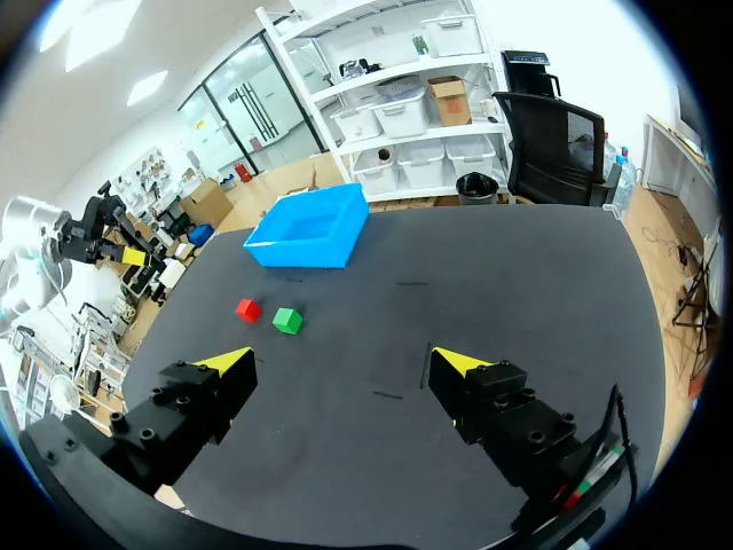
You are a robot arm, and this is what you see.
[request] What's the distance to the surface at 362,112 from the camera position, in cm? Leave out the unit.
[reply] 124.2
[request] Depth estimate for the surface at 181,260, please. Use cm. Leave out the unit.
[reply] 253.9
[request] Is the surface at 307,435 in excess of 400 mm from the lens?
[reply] no
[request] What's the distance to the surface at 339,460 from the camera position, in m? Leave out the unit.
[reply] 0.208
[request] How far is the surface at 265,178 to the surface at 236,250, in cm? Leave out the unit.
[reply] 326.1
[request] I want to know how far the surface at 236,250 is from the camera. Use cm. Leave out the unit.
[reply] 63.7
